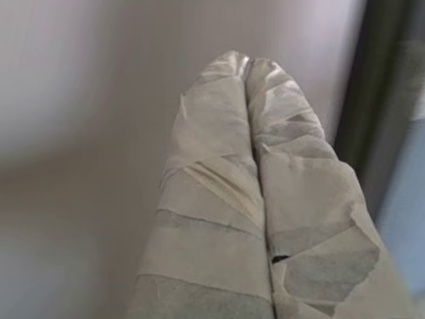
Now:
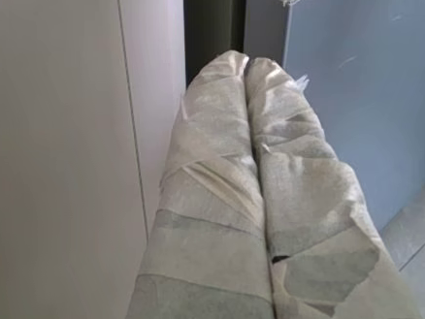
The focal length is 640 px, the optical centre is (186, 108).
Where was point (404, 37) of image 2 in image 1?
out of view
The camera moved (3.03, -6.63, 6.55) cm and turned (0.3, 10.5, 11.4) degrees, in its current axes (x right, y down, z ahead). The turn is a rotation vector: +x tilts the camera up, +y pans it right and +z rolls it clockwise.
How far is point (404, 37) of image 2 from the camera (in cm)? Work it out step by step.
Match in image 1: out of view, so can't triangulate
Depth by eye ≈ 71.9 cm
